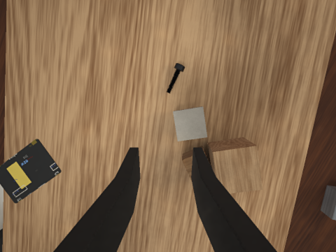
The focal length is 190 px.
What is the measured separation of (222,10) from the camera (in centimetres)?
20.7

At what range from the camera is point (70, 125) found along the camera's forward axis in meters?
0.241

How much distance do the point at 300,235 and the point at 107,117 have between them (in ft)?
0.913

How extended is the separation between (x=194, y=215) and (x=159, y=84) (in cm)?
17.0

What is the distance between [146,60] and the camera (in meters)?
0.221

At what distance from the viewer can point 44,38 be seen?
230 millimetres

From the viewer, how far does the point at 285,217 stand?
0.228m

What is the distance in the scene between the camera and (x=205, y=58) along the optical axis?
215mm

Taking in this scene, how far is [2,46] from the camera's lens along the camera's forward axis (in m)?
0.238

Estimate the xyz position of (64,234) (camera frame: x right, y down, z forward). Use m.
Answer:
(-0.141, 0.148, 0.261)

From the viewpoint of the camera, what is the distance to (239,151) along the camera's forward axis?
0.589ft

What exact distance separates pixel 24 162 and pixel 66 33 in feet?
0.571

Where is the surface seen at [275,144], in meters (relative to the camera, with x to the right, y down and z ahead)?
(0.126, 0.021, 0.219)

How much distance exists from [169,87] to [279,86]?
0.123 meters

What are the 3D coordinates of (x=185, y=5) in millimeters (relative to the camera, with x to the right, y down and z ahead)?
(19, -134, 210)

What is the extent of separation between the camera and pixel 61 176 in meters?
0.251

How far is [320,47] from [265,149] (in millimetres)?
123
